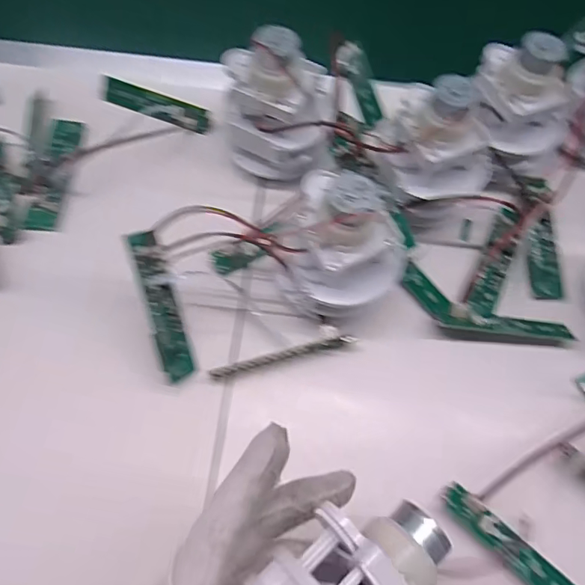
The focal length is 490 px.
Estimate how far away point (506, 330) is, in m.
0.287
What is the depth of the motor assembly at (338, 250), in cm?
26.6
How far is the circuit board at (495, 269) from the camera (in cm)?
31.5
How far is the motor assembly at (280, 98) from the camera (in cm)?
30.5
